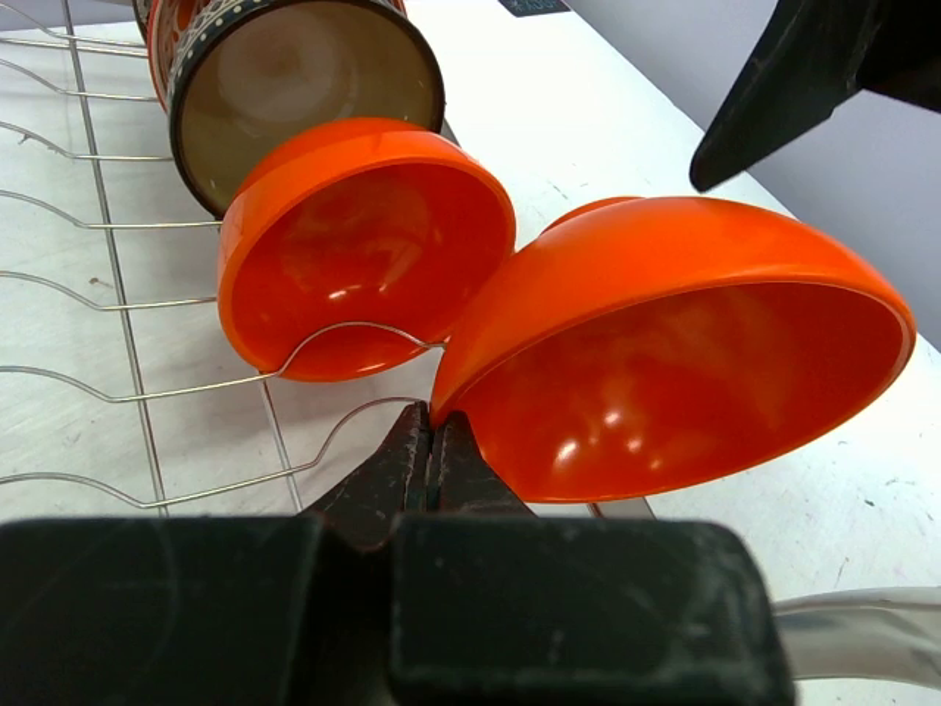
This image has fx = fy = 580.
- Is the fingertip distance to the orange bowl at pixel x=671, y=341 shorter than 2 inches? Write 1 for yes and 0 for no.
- 0
